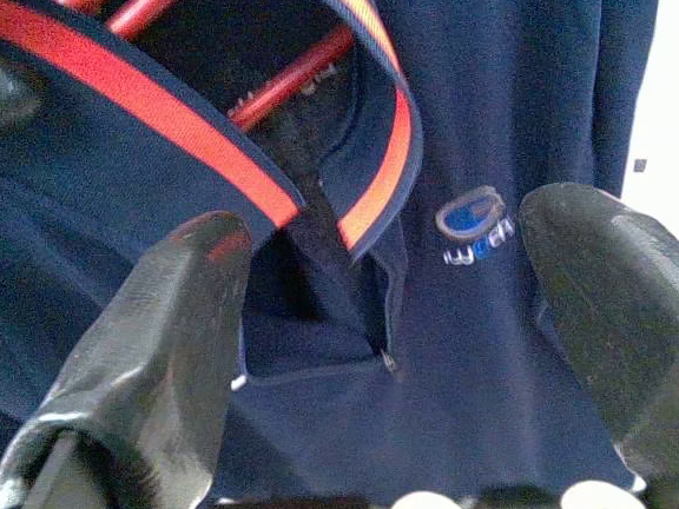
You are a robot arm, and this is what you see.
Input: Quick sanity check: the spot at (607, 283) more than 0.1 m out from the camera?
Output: nope
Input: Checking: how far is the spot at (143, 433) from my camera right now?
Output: Its depth is about 0.081 m.
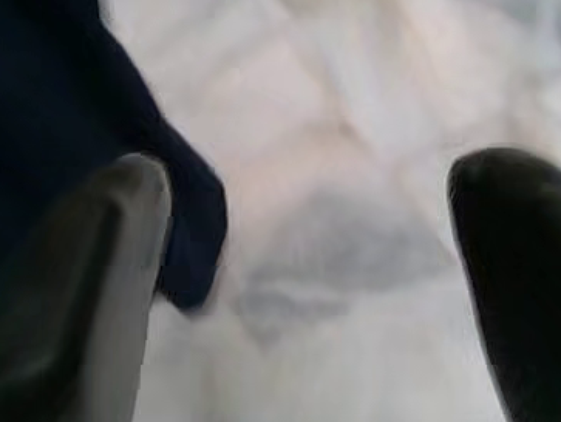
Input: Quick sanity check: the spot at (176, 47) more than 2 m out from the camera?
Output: nope
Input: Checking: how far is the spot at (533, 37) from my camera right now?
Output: Its depth is about 0.802 m.
